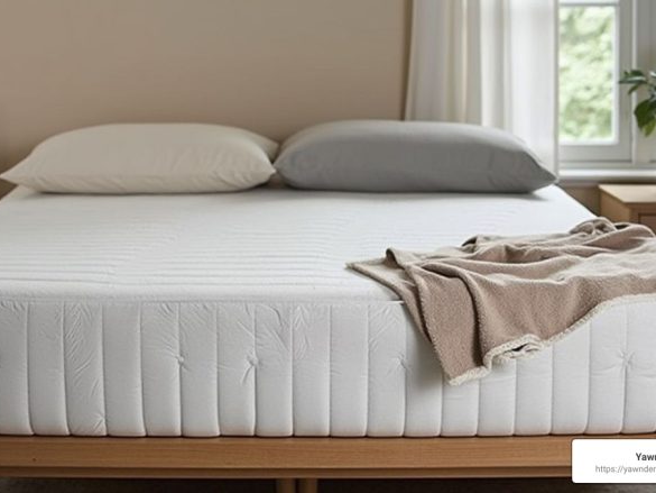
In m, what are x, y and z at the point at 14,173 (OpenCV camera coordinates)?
(-0.88, -0.20, 3.98)

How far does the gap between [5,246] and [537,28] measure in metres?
2.02

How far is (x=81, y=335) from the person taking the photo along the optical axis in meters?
2.74

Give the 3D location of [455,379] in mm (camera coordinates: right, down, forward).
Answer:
(238, 247, 2668)

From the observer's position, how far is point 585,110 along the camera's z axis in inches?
186

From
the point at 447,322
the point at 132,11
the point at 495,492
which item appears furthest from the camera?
the point at 132,11

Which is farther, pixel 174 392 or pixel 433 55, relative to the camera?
pixel 433 55

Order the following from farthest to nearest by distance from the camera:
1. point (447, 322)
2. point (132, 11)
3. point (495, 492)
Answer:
point (132, 11) → point (495, 492) → point (447, 322)

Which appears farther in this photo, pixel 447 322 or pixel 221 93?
pixel 221 93

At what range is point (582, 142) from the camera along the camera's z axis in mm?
4714

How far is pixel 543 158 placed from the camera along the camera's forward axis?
4.51 meters

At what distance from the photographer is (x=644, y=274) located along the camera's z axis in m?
2.83

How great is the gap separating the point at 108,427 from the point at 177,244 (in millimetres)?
597

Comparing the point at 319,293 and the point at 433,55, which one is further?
the point at 433,55

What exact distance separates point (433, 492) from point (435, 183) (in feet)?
3.40

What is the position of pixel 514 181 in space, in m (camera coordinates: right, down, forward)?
(0.52, -0.18, 3.97)

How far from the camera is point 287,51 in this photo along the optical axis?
452 centimetres

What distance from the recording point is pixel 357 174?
157 inches

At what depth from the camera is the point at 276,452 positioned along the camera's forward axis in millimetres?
2741

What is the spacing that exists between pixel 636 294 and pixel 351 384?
0.58m

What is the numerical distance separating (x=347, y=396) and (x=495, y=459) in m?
0.31

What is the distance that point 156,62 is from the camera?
4.50 m

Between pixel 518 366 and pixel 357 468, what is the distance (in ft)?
1.21
